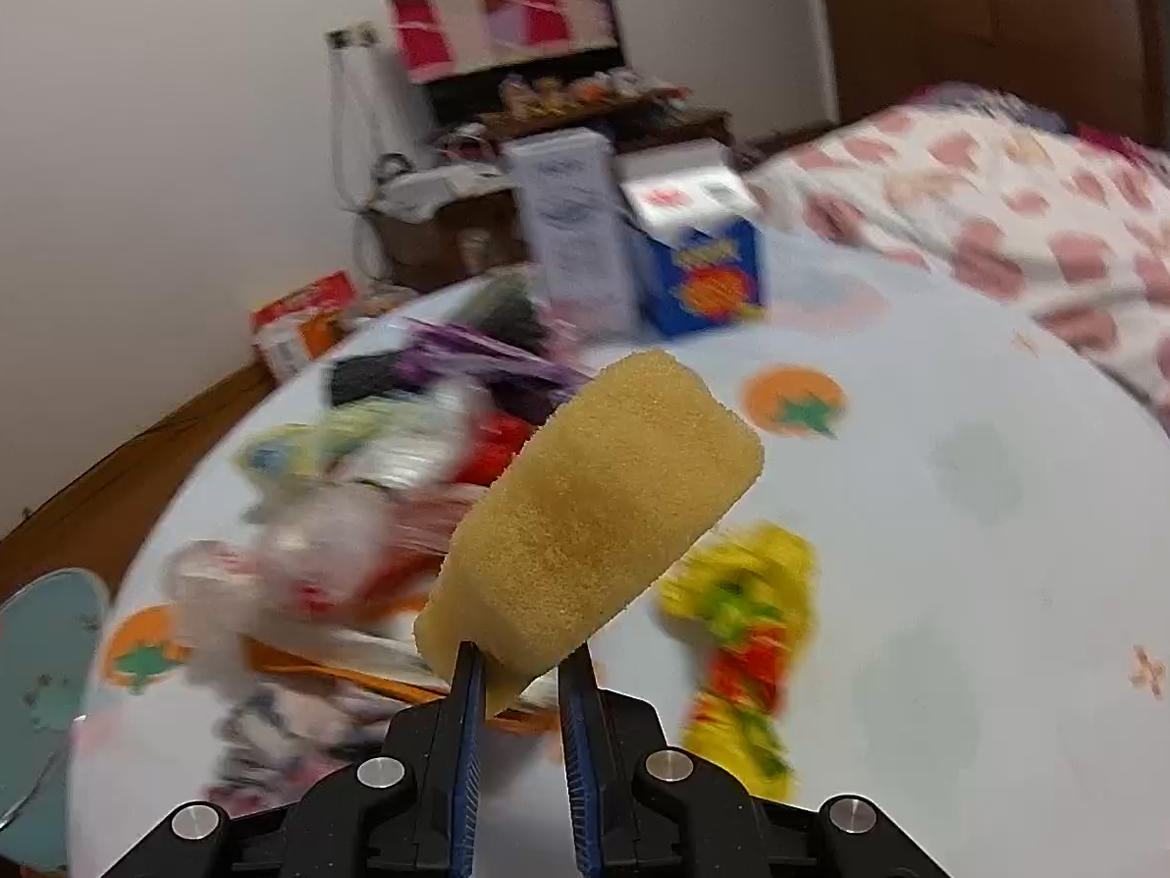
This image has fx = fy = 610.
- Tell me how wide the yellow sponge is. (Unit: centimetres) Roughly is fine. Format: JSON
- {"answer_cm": 3}
